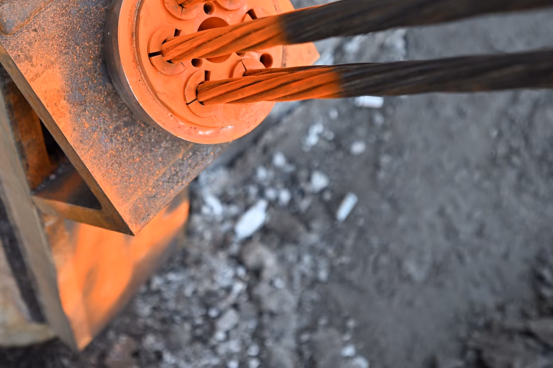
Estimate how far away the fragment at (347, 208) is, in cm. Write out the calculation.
Edges: (354, 194), (337, 220)
Physical size ≈ 5.4 cm
Size in the image = sqrt((354 - 337)^2 + (220 - 194)^2) = 31 px
Focal length ≈ 690 px
Depth = focal length * physical size / size in the image = 690 * 5.4 / 31 = 120.2 cm
